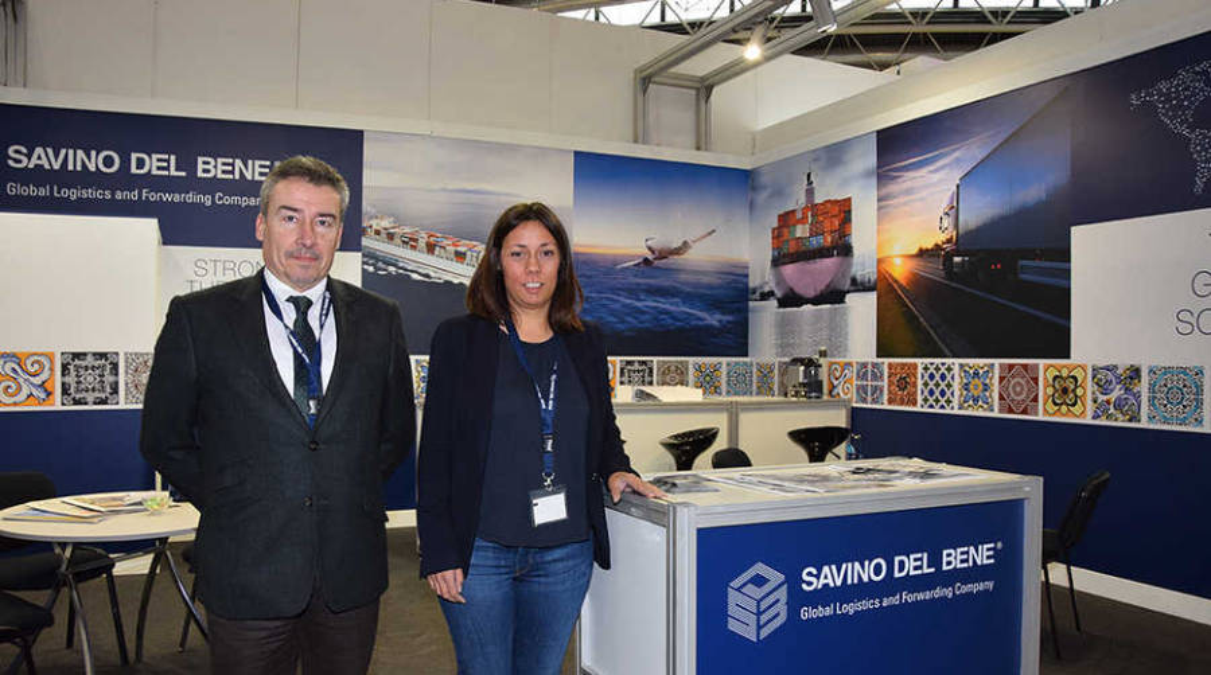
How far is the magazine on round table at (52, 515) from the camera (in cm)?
320.1
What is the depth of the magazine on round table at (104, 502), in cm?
349.3
